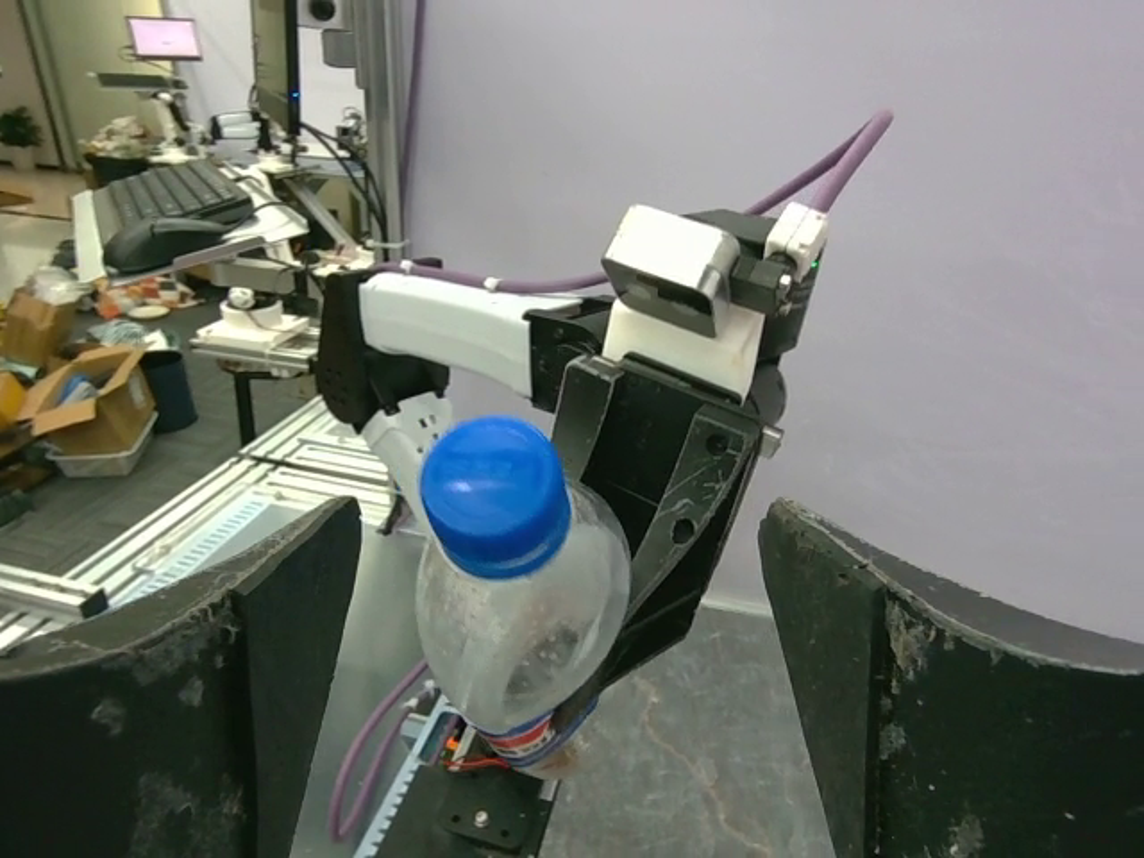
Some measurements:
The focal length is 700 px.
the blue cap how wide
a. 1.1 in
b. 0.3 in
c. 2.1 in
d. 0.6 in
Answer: a
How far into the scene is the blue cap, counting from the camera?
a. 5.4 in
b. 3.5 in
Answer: a
